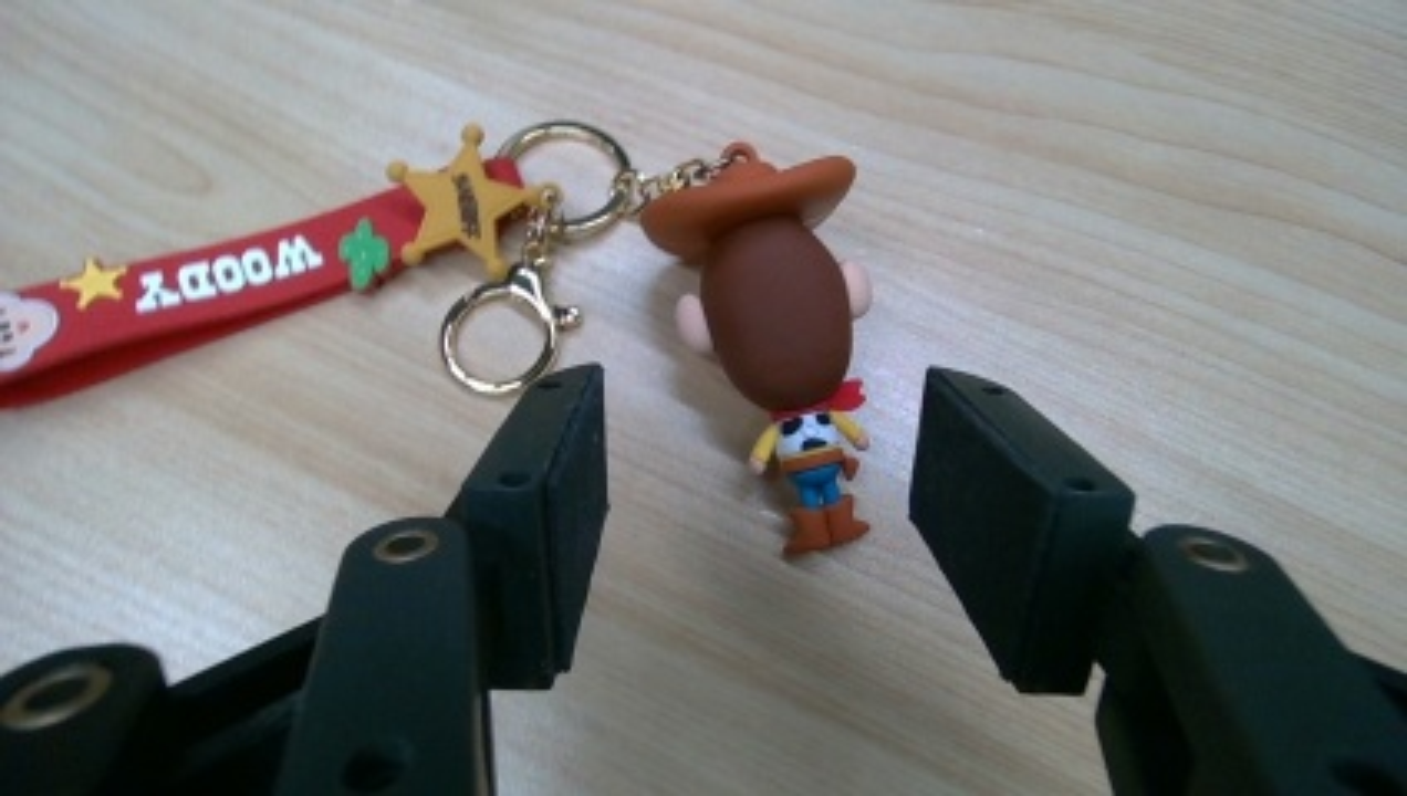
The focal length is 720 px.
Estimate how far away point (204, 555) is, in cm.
12.9
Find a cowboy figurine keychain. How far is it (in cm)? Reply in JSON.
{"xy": [731, 220], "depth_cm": 12.6}
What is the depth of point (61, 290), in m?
0.13
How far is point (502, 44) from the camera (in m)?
0.17
